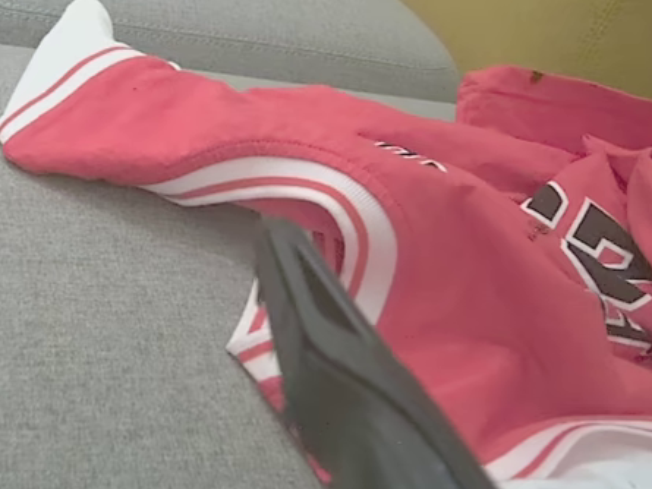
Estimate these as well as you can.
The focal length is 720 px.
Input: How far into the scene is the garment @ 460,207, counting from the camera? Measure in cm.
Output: 26.1
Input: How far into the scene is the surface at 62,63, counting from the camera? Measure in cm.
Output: 29.3
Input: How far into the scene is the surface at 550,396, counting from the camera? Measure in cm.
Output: 26.6
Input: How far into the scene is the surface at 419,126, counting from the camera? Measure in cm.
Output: 37.1
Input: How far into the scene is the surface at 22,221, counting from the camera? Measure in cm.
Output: 24.5
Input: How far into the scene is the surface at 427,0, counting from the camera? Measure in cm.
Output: 85.8
